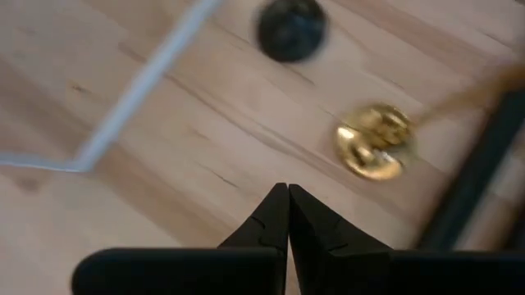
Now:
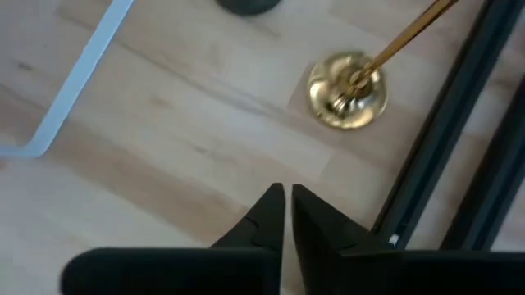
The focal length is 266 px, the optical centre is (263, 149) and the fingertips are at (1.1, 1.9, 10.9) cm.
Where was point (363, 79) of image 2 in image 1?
[391, 132]
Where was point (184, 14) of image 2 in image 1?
[228, 55]
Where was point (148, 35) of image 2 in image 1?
[194, 72]
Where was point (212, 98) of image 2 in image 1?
[244, 135]
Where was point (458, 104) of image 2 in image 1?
[487, 166]
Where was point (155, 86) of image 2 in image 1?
[193, 119]
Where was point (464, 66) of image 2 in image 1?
[494, 130]
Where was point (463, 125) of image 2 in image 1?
[491, 185]
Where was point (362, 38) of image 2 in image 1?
[391, 94]
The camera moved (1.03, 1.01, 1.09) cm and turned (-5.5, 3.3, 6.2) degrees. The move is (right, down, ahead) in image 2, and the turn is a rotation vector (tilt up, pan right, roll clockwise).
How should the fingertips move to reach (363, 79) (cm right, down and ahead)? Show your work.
In image 1: (391, 132)
Lens distortion: small
Without the rotation = (391, 132) rotated by (5.5, -3.3, -6.2) degrees = (370, 94)
Shift in y = 94 - 79 = 15 px
Pixels from centre = 94 - 149 = -55 px
Depth = (focal length * move down - pixels from centre * move ahead) / shift = (266 * 1.01 - (-55) * 1.09) / 15 = (268.66 - (-59.95)) / 15 = 328.61 / 15 = 21.9 cm
Right of the camera ≈ 8.3 cm
Down from the camera ≈ -5.9 cm
Offset = (right, down, depth) - fingertips = (8.3, -5.9, 21.9) - (1.1, 1.9, 10.9) = (7.2, -7.8, 11.0) cm
Between the fingers? no
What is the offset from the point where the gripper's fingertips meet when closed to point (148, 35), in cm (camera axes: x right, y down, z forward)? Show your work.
In image 1: (194, 72)
Lens distortion: small
Without the rotation = (194, 72) rotated by (5.5, -3.3, -6.2) degrees = (165, 51)
Shift in x = 165 - 148 = 17 px
Pixels from centre = 165 - 263 = -98 px
Depth = (focal length * move right - pixels from centre * move ahead) / shift = (266 * 1.03 - (-98) * 1.09) / 17 = (273.98 - (-106.82)) / 17 = 380.8 / 17 = 22.4 cm
Right of the camera = (x - centre x) * depth / focal length = (148 - 263) * 22.4 / 266 = -9.7 cm
Down from the camera = (y - centre y) * depth / focal length = (35 - 149) * 22.4 / 266 = -9.6 cm
Offset = (right, down, depth) - fingertips = (-9.7, -9.6, 22.4) - (1.1, 1.9, 10.9) = (-10.8, -11.5, 11.5) cm
Between the fingers? no
